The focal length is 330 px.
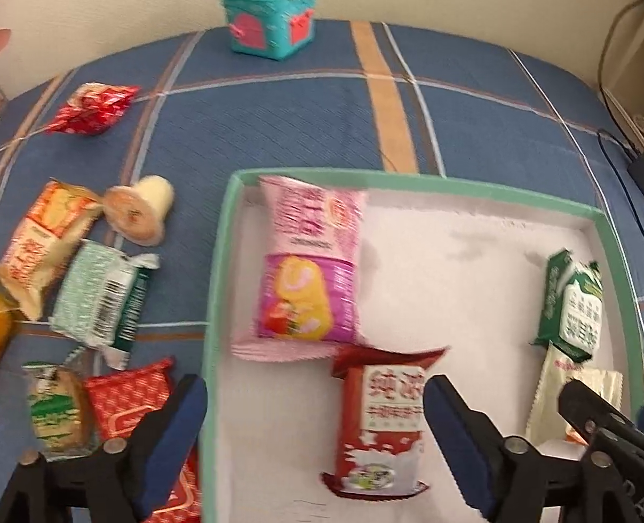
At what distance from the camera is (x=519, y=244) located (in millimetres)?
206

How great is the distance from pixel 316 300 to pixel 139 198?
122mm

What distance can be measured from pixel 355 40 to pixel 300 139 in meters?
0.190

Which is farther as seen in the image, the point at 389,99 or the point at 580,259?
the point at 389,99

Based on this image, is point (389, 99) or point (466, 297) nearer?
point (466, 297)

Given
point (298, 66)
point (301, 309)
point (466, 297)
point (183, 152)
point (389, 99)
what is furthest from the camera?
point (298, 66)

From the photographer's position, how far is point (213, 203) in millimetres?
208

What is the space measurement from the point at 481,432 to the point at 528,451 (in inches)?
0.61

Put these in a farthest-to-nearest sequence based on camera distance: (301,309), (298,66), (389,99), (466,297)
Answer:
(298,66) → (389,99) → (466,297) → (301,309)

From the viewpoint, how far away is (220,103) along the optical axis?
0.824 ft

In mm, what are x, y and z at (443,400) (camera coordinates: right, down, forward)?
(37, 41, 88)

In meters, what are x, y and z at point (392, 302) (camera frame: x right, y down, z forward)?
(0.040, 0.023, 0.183)

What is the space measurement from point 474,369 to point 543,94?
36.9cm

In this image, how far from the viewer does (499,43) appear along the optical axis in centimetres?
36.1

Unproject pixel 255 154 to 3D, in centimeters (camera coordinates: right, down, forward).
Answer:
(-4.7, -7.8, 22.6)

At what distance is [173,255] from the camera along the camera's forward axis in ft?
0.631

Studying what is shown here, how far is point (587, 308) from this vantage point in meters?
0.159

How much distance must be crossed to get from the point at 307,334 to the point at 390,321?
56mm

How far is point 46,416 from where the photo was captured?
0.126 metres

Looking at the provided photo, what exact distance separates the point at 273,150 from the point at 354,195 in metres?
0.082

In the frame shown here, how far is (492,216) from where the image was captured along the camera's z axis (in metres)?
0.213

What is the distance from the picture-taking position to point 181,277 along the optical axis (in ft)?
0.613

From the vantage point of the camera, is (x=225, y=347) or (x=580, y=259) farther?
(x=580, y=259)
